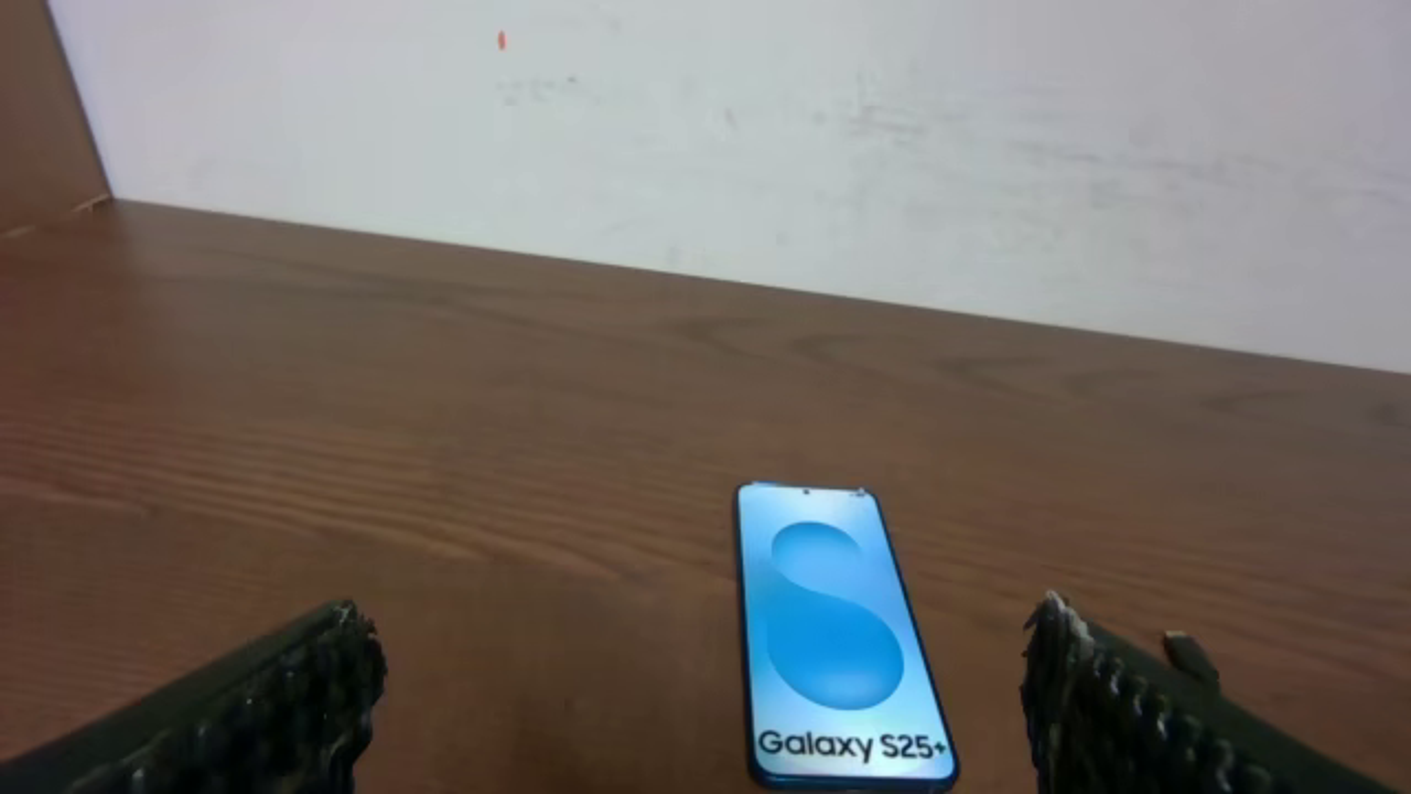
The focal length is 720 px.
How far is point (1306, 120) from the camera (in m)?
0.521
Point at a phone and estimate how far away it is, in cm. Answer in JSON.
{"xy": [849, 731], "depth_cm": 25.8}
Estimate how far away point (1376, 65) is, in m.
0.502
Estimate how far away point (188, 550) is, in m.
0.304
